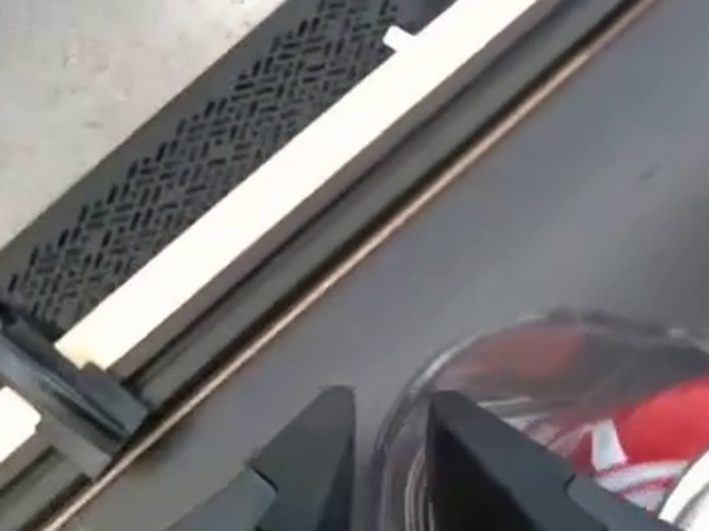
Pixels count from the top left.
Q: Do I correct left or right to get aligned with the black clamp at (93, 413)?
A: Left.
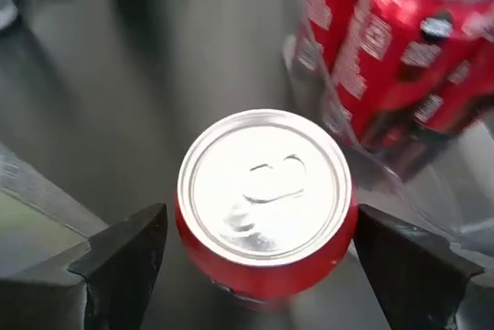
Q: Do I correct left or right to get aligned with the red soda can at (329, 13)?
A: Right.
